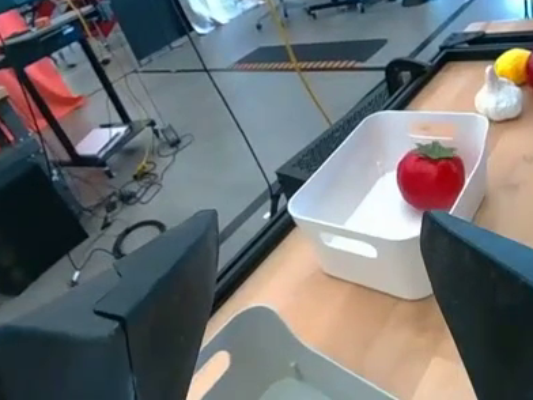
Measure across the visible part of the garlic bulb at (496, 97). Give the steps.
Physical span ≈ 5.4 cm
Edges: (483, 87), (517, 114)
Span in the image = √((517 - 483)² + (114 - 87)²) = 43 px
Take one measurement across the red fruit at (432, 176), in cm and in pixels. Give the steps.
Physical span ≈ 6.0 cm
Edges: (397, 176), (464, 176)
Span in the image = 464 - 397 = 67 px
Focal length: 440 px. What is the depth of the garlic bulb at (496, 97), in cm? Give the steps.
Distance from the camera = focal length · physical span / span in the image = 440 · 5.4 / 43 = 55.3 cm
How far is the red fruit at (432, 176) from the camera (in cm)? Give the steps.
Distance from the camera = focal length · physical span / span in the image = 440 · 6.0 / 67 = 39.4 cm
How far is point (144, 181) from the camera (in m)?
2.861
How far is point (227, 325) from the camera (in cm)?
32.2
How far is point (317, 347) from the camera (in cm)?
37.8
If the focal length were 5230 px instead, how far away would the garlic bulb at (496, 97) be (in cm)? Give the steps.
Distance from the camera = focal length · physical span / span in the image = 5230 · 5.4 / 43 = 656.8 cm
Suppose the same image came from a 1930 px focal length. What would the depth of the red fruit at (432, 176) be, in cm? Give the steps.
Distance from the camera = focal length · physical span / span in the image = 1930 · 6.0 / 67 = 172.8 cm
